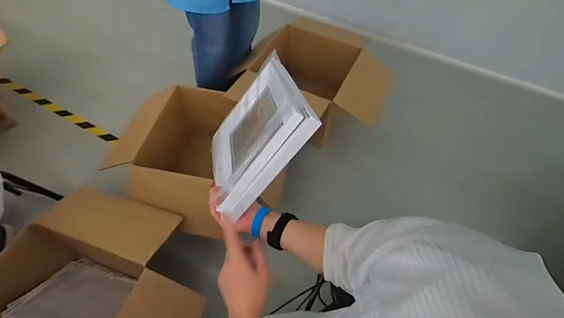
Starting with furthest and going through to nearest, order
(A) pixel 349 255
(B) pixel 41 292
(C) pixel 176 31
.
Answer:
(C) pixel 176 31, (B) pixel 41 292, (A) pixel 349 255

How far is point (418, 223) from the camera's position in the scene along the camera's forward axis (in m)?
0.328

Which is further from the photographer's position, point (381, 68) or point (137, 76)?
point (137, 76)

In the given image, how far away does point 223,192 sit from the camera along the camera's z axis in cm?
62.9

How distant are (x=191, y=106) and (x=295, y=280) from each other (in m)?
0.787

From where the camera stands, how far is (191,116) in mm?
1273

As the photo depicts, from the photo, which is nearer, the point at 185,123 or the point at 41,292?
the point at 41,292

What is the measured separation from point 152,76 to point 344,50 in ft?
6.160

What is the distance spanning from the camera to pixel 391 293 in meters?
0.256

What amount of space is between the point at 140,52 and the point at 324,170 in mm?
1952

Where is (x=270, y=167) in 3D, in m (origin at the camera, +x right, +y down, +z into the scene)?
(-0.021, 0.016, 0.566)

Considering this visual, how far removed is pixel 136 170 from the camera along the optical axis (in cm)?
111.6

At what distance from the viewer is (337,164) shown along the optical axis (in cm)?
140.4

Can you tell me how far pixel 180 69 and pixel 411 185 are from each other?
2.190m

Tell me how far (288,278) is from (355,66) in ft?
2.812

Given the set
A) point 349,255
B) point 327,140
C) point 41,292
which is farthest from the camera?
point 327,140

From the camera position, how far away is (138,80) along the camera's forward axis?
8.609 ft

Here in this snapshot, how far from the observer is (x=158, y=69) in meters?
2.640

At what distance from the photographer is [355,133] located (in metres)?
1.284

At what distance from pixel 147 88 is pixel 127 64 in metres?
0.230

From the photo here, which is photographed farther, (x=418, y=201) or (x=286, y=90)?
(x=418, y=201)

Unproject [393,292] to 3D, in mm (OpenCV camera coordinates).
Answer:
(89, 107, 254)

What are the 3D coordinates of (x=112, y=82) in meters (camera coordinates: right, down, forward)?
(-1.371, -0.617, 2.564)
